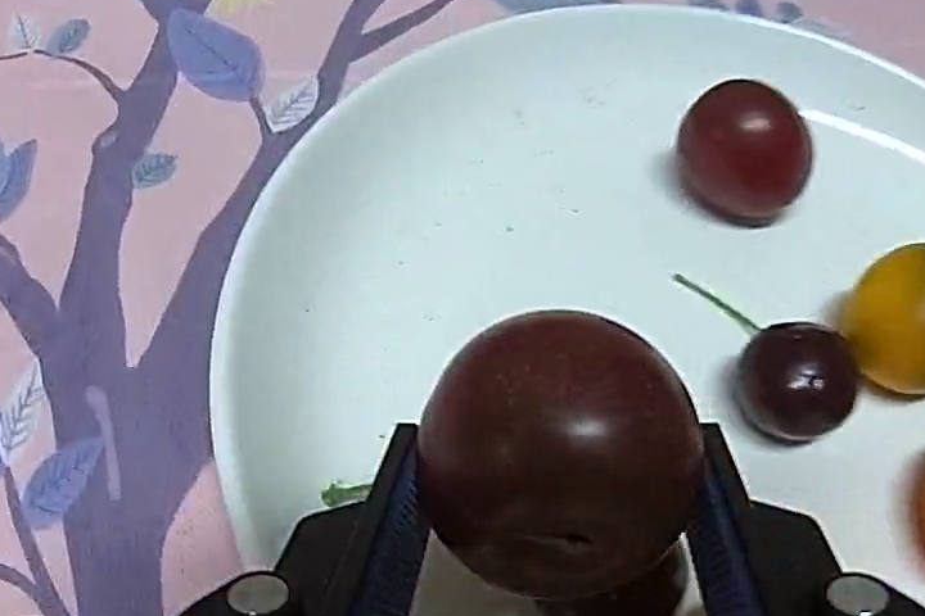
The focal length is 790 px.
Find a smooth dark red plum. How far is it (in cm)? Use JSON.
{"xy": [560, 452], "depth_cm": 9.5}
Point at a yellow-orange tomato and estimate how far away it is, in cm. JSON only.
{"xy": [916, 317], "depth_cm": 17.5}
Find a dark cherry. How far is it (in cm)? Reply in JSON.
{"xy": [798, 381], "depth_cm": 16.7}
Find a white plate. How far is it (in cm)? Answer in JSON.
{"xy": [438, 205], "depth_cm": 20.6}
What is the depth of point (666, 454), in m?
0.101
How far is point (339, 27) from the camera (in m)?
0.263
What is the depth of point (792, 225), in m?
0.230
